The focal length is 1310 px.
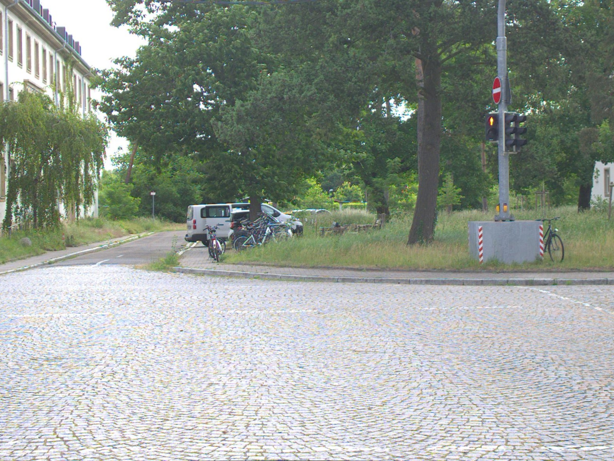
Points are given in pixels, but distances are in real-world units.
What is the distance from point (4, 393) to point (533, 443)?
4.82 m

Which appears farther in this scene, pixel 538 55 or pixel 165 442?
pixel 538 55

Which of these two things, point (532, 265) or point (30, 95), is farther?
point (30, 95)

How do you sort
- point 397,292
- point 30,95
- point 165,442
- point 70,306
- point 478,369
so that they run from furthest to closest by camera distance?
point 30,95, point 397,292, point 70,306, point 478,369, point 165,442

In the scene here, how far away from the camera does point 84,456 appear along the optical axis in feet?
27.0

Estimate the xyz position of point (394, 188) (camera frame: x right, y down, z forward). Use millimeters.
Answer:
(4630, -2199, 69438)

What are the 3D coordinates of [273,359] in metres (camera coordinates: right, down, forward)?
(-0.35, 1.31, 13.40)

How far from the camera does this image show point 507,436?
8843mm

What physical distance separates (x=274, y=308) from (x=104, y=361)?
676 cm

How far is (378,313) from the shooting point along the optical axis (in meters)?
19.0

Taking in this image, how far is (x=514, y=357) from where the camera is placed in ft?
44.0

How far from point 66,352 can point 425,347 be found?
396 centimetres

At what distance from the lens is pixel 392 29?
115ft

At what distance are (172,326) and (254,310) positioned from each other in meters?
2.65

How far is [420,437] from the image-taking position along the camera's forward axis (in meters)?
8.78

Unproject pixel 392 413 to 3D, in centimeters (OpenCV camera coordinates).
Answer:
(63, 135, 980)

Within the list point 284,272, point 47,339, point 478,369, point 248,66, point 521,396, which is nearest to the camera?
point 521,396

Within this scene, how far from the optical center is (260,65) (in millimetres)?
46522

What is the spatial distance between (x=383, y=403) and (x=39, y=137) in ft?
163

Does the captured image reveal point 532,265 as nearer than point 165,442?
No

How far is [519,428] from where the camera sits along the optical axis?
9.19 meters

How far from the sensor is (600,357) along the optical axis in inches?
529

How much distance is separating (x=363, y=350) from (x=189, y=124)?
34808 mm
